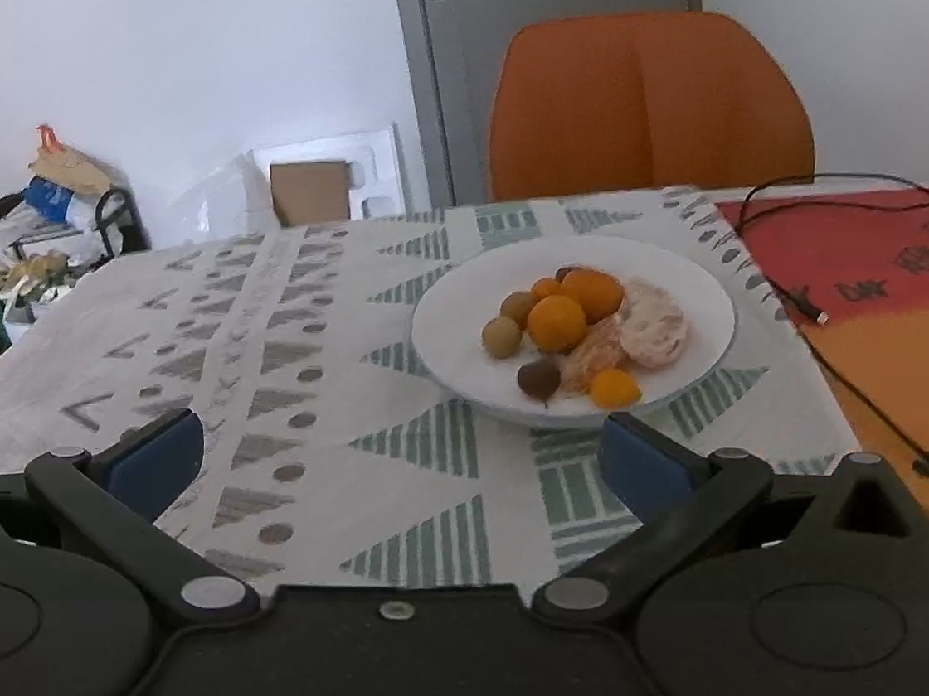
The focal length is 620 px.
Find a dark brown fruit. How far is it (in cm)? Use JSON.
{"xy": [537, 379], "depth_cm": 35.4}
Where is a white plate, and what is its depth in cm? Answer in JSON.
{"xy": [450, 319], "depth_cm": 42.0}
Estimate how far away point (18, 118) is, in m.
1.911
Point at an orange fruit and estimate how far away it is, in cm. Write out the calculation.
Location: (556, 326)
Opposite edges: (532, 341), (581, 308)
Size in pixels = √((581 - 532)² + (341 - 308)²) = 59 px
True size ≈ 3.8 cm
Distance = focal length · true size / size in pixels = 620 · 3.8 / 59 = 39.9 cm
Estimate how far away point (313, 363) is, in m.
0.439
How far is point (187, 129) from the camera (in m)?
1.890
